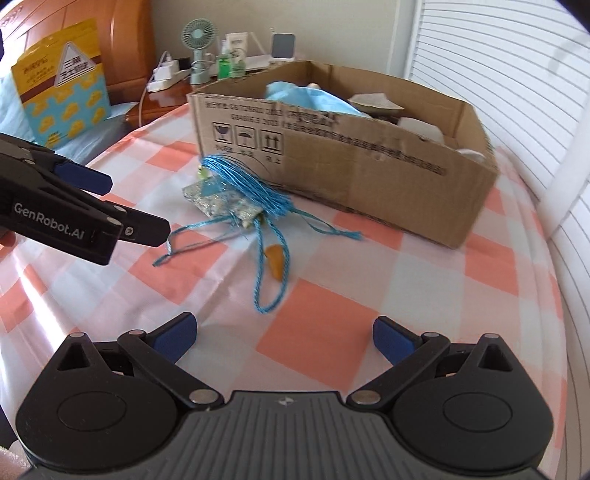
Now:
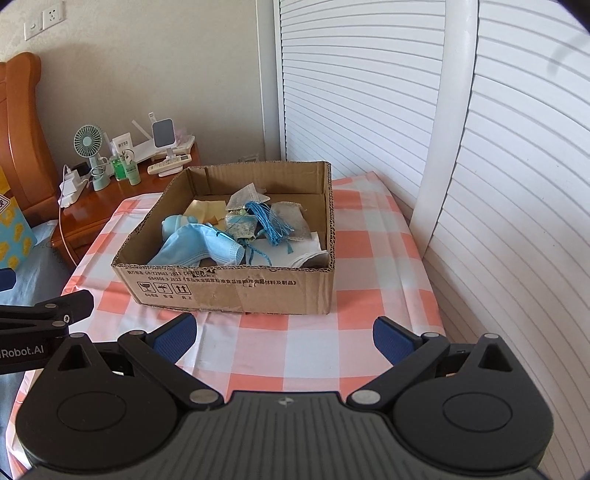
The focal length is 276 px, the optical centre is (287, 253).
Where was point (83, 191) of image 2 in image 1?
[177, 83]
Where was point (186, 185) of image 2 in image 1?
[302, 75]
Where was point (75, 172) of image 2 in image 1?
[175, 61]
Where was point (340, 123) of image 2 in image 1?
[475, 91]
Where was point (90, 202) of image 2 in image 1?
[181, 95]
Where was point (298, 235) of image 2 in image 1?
hidden
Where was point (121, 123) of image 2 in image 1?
[237, 32]
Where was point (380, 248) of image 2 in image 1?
[511, 211]
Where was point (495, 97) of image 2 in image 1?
out of view
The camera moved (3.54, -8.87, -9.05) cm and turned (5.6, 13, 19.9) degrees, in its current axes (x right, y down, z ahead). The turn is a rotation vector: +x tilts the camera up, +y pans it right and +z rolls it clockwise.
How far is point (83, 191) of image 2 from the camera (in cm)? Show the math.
In image 1: (177, 83)
Lens distortion: too large to triangulate
Estimated depth ≈ 70.5 cm
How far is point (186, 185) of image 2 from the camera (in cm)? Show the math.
In image 1: (302, 75)
Lens distortion: too large to triangulate
Estimated depth ≈ 45.2 cm
